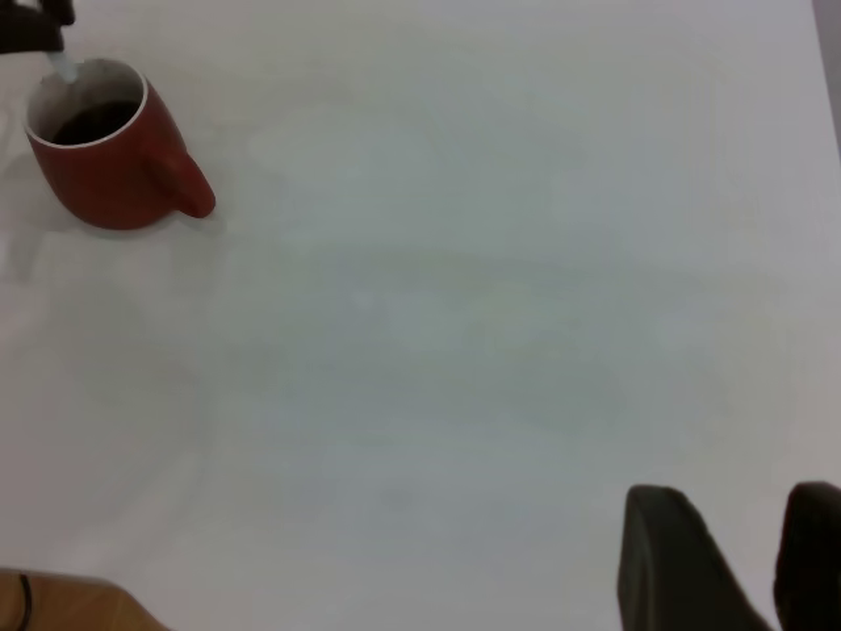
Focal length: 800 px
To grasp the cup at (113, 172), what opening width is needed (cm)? Approximately 9.3 cm.
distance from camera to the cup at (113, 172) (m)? About 0.522 m from the camera.
